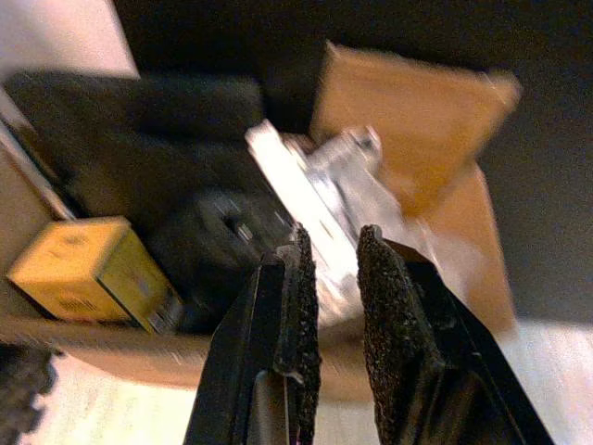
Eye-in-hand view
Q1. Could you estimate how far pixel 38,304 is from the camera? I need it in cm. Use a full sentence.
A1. The z-distance from the camera to pixel 38,304 is 40.4 cm.

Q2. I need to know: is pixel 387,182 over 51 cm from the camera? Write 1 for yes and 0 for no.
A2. 0

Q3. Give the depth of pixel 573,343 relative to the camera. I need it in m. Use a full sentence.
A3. Pixel 573,343 sits 0.667 m from the camera.

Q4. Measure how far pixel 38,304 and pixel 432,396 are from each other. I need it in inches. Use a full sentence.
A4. Pixel 38,304 and pixel 432,396 sit about 18.2 in from each other.

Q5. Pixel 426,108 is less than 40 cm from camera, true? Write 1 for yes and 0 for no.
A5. 1

